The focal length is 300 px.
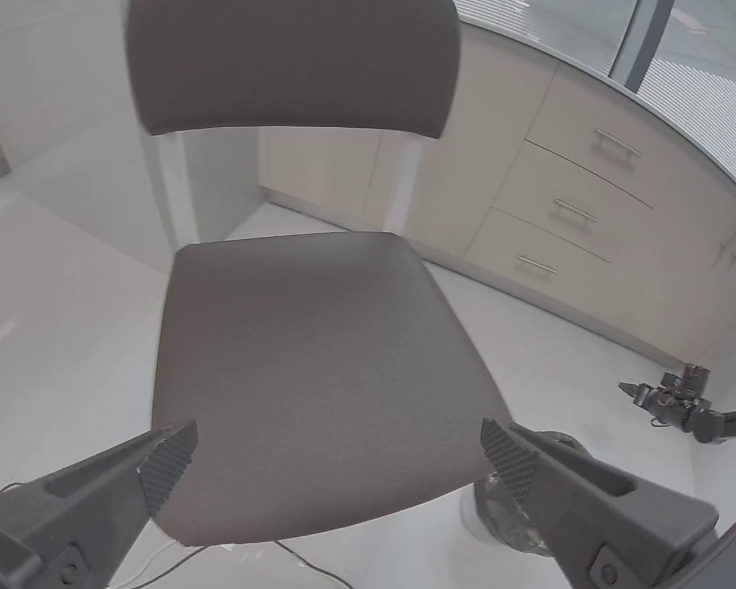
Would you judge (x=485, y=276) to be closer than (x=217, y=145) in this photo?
No

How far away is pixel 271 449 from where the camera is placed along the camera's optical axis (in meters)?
0.241

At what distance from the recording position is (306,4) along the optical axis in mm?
221

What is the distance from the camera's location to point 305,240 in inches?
17.11

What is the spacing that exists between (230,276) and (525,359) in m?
0.965

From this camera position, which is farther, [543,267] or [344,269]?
[543,267]

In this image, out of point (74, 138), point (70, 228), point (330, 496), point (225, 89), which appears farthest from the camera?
point (70, 228)

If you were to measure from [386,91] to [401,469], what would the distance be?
0.404 metres

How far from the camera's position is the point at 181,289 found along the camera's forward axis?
0.335m

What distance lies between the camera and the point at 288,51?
0.249 metres

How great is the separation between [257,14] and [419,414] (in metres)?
0.431

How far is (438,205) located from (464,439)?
0.780 meters

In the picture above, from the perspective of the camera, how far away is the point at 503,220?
893 millimetres

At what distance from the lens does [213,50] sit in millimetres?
222

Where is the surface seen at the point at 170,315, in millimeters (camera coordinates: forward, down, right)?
(311, 27, -230)

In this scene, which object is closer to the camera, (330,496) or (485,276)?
(330,496)

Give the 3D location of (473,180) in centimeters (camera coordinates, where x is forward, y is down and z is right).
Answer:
(83.6, -32.8, 31.3)

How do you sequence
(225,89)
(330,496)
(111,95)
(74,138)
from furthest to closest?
(74,138)
(111,95)
(225,89)
(330,496)

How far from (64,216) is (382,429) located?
4.591 ft

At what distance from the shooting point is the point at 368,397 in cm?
29.5

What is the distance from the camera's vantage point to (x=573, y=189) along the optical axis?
0.750m

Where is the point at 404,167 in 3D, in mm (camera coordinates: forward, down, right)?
(441, -193, 58)

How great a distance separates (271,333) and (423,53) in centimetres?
37.2
